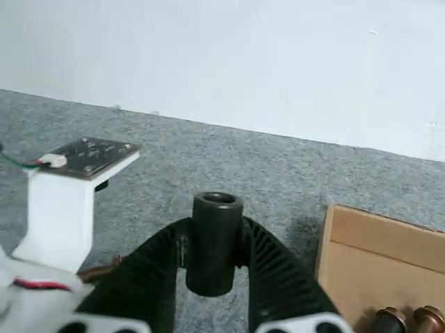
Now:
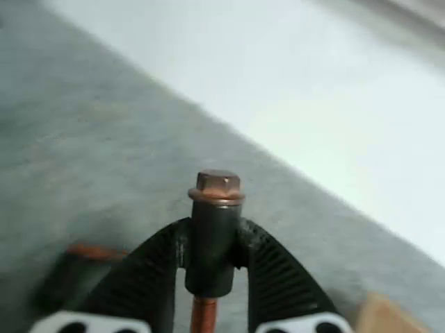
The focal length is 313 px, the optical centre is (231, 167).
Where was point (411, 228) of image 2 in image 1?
[357, 135]
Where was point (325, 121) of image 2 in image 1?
[238, 70]
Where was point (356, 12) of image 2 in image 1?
out of view
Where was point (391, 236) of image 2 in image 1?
[342, 150]
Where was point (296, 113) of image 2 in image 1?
[210, 74]
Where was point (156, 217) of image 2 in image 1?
[103, 230]
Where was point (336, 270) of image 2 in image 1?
[298, 202]
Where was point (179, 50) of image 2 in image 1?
[70, 61]
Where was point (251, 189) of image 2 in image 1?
[195, 164]
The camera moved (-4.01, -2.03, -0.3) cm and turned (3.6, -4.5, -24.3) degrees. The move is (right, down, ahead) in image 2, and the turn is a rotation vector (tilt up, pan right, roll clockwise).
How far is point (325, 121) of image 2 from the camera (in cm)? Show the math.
Match in image 1: (238, 70)
Lens distortion: small
With the camera's turn undone = (238, 70) rotated by (-3.6, 4.5, 24.3) degrees = (297, 106)
Shift in x = 297 - 325 = -28 px
Pixels from centre = 297 - 231 = 66 px
Depth = (focal length * move right - pixels from centre * move ahead) / shift = (313 * (-4.01) - 66 * (-0.3)) / (-28) = (-1255.13 - (-19.8)) / (-28) = -1235.33 / (-28) = 44.1 cm
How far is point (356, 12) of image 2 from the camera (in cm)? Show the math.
Match in image 1: out of view, so can't triangulate
Depth ~ 38.8 cm
